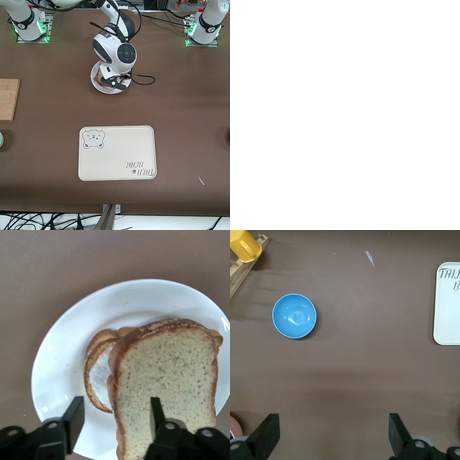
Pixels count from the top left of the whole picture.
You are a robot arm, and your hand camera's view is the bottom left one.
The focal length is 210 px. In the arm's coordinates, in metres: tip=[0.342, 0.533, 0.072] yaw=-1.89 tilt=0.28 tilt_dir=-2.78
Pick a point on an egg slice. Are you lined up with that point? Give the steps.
Egg slice: at (100, 365)
Where the gripper would land: (116, 397)
Gap right in the image ~ -0.011 m
Gap up in the image ~ 0.016 m
Image right, in the arm's axes = (cos(yaw), sin(yaw)) = (cos(-1.89), sin(-1.89)) = (-0.314, -0.949)
Image up, in the arm's axes = (-sin(yaw), cos(yaw)) = (0.949, -0.314)
Move = gap right * image right + gap up * image up = -0.011 * (-0.314, -0.949) + 0.016 * (0.949, -0.314) = (0.019, 0.005) m
New position = tip + move = (0.342, 0.533) + (0.019, 0.005) = (0.361, 0.538) m
Length of the move = sqrt(0.019**2 + 0.005**2) = 0.01965 m
Lined up (within 0.02 m)? 0.01965 < 0.02, so yes
